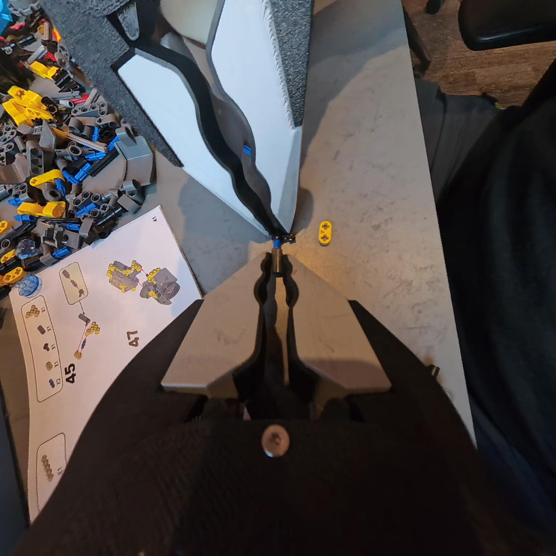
The picture puts point column 310, row 87 at a depth of 18.1 cm.
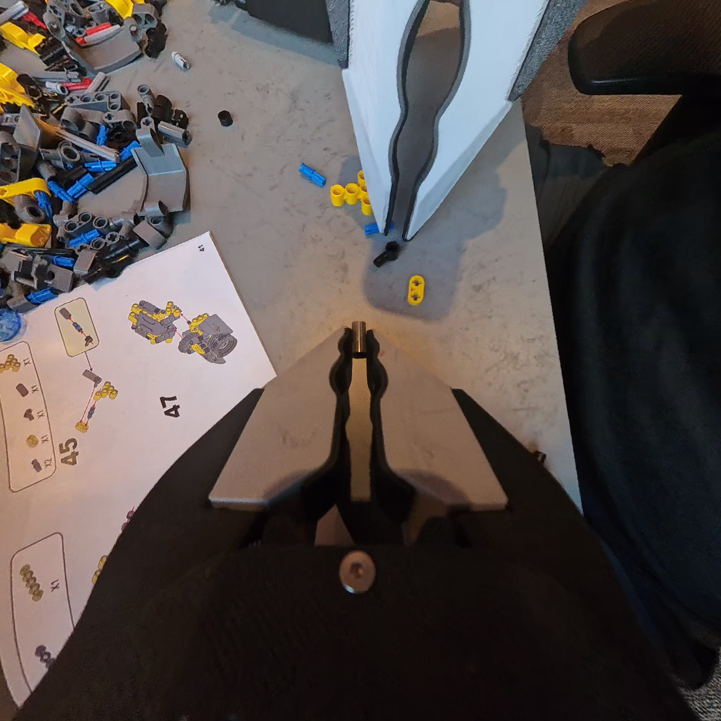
The picture puts the grey table located at column 273, row 253 at a depth of 16.5 cm.
